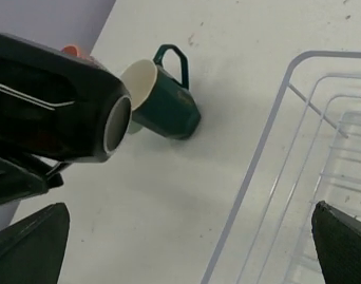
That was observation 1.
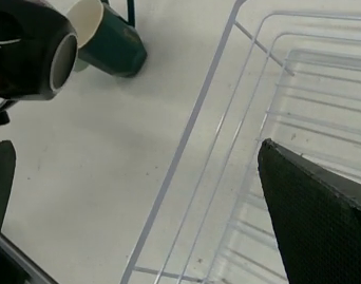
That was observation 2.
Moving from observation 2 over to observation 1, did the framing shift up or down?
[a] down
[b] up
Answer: [b] up
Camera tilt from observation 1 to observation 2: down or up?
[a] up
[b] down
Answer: [b] down
